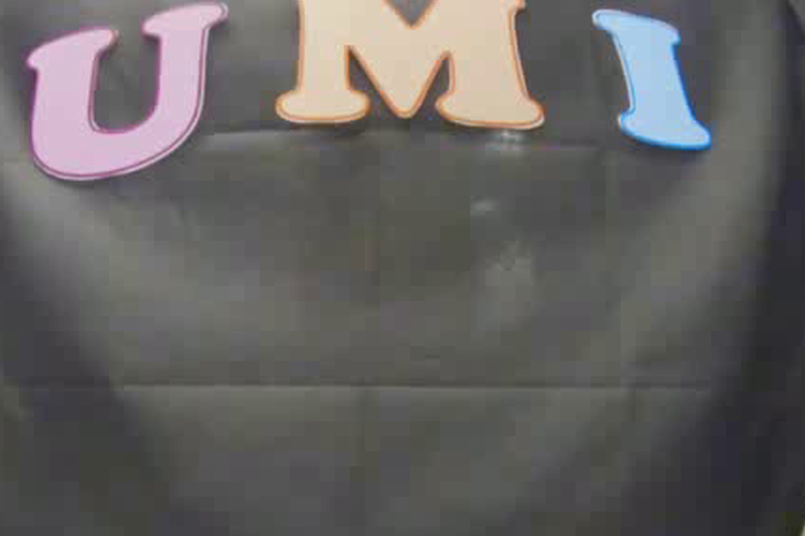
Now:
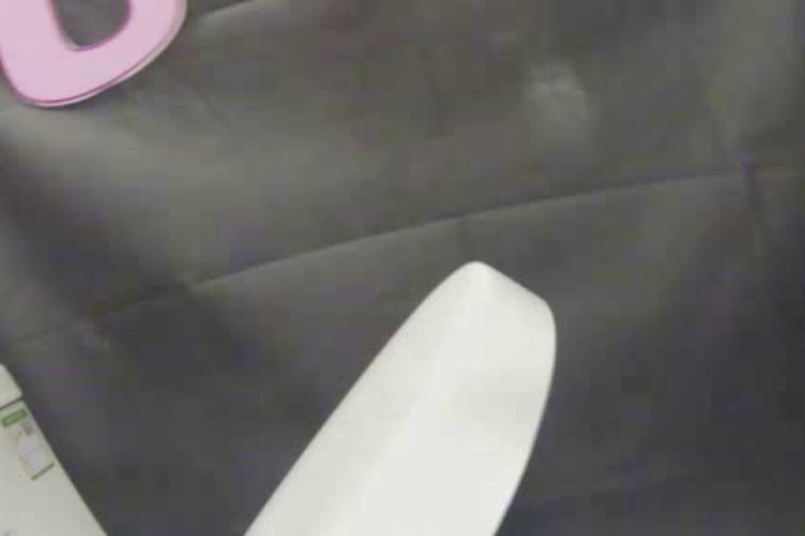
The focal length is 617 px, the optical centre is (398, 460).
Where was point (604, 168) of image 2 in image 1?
[502, 363]
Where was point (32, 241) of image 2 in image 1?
out of view
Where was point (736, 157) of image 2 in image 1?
[627, 369]
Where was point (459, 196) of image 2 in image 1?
[367, 367]
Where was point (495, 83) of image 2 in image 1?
[431, 269]
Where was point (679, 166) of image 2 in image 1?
[571, 371]
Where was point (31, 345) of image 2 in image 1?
out of view
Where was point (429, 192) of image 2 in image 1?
[342, 355]
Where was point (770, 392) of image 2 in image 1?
out of view
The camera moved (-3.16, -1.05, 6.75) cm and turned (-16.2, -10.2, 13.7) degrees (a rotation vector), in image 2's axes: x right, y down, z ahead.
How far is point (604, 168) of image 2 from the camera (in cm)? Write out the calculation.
In image 1: (502, 363)
Lens distortion: too large to triangulate
Estimated depth ≈ 56.6 cm
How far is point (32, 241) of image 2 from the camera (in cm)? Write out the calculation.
In image 1: out of view, so can't triangulate
Estimated depth ≈ 61.7 cm
